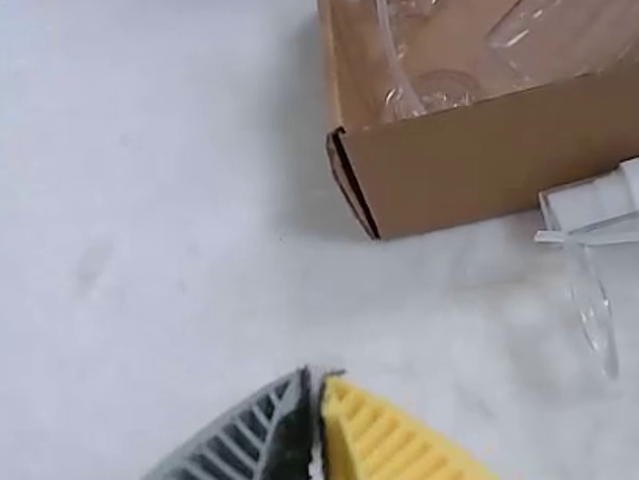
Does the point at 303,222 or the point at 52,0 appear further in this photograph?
the point at 52,0

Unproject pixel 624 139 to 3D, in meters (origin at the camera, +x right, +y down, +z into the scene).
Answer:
(0.105, -0.035, 0.239)

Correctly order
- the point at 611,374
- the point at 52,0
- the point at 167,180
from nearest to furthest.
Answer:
the point at 611,374 → the point at 167,180 → the point at 52,0

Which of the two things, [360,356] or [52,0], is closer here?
[360,356]

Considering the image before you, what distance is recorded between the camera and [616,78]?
0.22 meters

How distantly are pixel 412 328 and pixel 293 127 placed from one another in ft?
0.42

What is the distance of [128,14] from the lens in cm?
43.2

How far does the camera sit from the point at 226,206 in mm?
316

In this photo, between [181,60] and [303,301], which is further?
[181,60]

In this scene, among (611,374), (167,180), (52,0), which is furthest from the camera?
(52,0)

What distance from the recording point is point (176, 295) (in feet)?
0.97

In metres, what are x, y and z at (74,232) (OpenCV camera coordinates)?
(-0.113, -0.003, 0.334)

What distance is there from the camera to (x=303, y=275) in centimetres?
28.2

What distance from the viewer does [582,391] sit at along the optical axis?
0.22 m

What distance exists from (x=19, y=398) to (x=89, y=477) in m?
0.05

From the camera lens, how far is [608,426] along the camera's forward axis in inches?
8.27

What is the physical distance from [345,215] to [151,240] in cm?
9.0

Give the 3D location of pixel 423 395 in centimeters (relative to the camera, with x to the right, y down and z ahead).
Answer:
(3.5, 5.2, 23.5)

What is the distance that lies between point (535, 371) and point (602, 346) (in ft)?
0.07

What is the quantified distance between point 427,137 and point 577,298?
75 millimetres

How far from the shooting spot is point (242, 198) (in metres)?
0.32

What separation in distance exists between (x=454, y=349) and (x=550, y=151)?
0.08 m

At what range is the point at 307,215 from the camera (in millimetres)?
298
